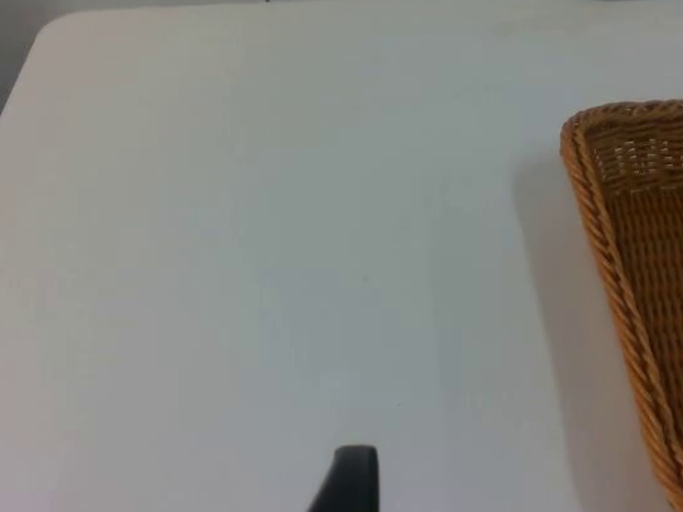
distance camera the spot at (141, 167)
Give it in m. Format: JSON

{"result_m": 0.626}

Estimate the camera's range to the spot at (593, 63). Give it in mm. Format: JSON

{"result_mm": 684}

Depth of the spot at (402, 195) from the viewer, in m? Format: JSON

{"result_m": 0.585}

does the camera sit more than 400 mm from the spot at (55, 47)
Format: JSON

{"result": true}

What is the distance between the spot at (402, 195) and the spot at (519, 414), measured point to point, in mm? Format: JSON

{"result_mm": 203}

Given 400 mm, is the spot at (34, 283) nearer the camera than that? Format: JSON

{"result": false}

